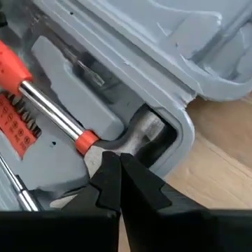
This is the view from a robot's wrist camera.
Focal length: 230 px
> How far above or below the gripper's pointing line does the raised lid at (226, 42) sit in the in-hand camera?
55mm up
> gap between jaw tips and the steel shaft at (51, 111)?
47mm
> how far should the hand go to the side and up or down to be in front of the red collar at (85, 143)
18mm to the left and 9mm up
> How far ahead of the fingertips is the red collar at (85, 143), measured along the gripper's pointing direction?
6mm
